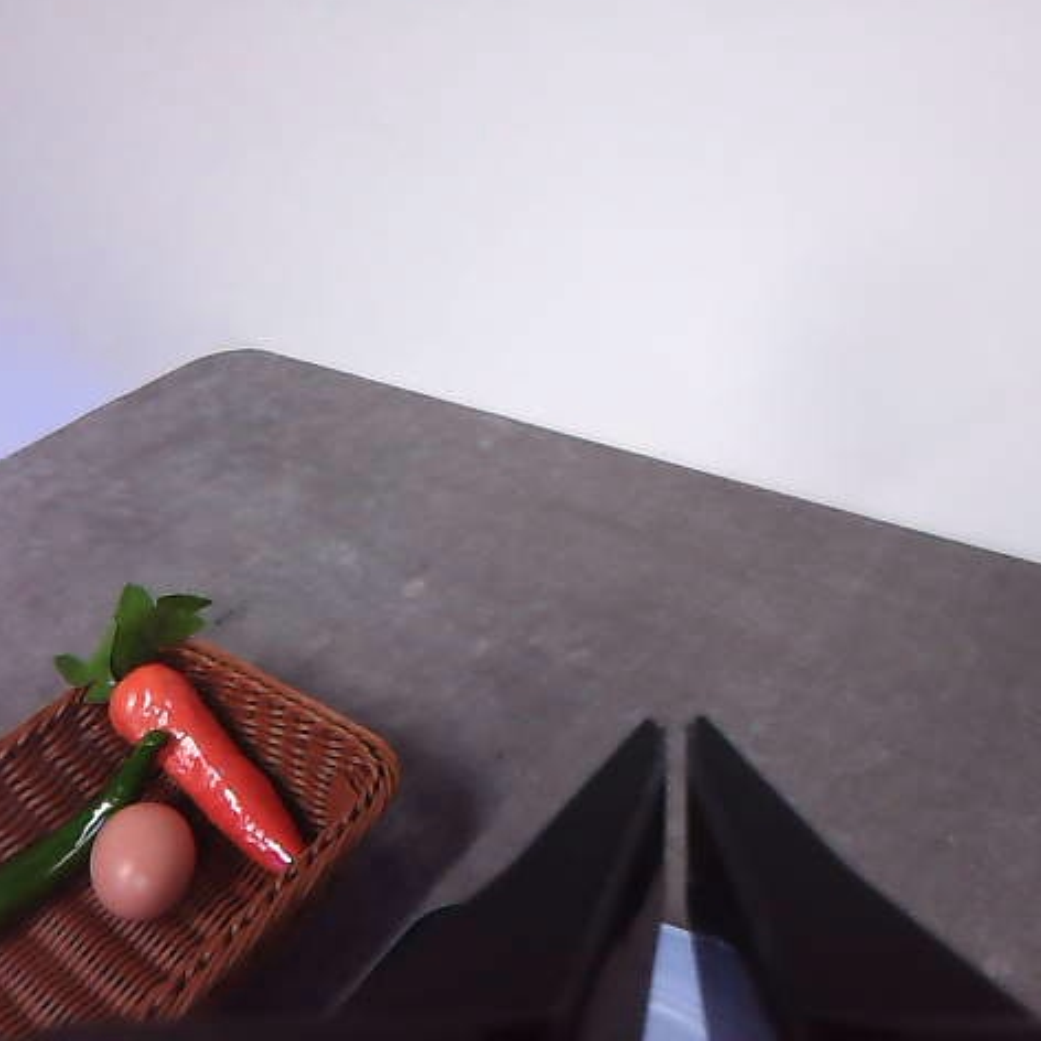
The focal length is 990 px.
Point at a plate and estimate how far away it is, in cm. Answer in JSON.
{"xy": [675, 1002], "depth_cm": 41.1}
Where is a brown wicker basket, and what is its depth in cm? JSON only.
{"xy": [342, 812], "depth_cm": 45.3}
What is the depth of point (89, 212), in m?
0.988
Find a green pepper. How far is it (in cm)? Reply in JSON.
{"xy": [38, 861], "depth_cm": 44.4}
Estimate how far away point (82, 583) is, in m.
0.693
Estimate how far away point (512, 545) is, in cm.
70.1
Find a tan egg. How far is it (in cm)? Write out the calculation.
Pixel: (140, 856)
Endpoints: (143, 803), (143, 920)
Size in pixels = 920 − 803 = 117 px
Actual size ≈ 5.0 cm
Distance = focal length × actual size / size in pixels = 990 × 5.0 / 117 = 42.3 cm
